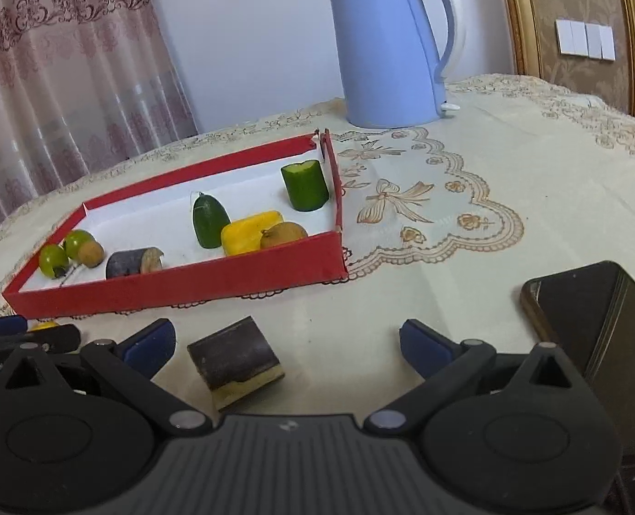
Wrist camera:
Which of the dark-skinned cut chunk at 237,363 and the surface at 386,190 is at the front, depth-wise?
The dark-skinned cut chunk at 237,363
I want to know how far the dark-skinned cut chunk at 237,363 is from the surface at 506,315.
0.135m
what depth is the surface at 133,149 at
1.139m
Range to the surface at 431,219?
0.240m
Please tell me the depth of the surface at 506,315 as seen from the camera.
0.158m
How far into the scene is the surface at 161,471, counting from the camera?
0.042m
